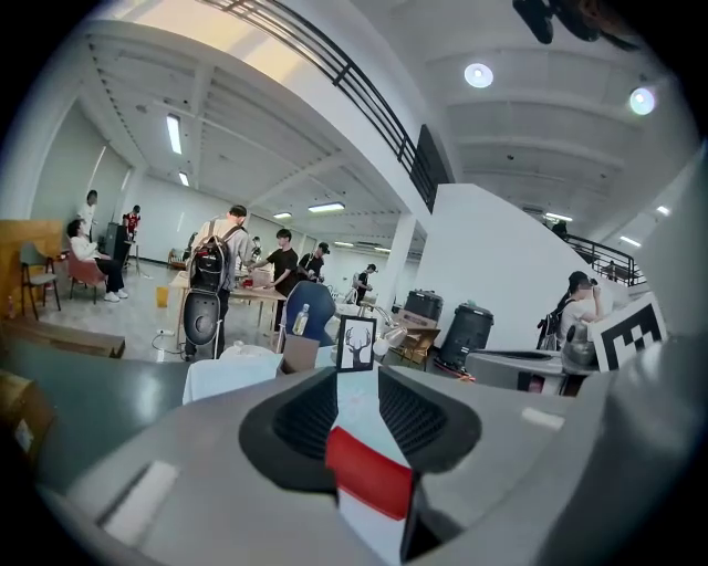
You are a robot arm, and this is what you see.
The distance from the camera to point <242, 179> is 3.16 metres.
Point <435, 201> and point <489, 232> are 1.33 metres apart.
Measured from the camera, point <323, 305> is 1.36 metres away.
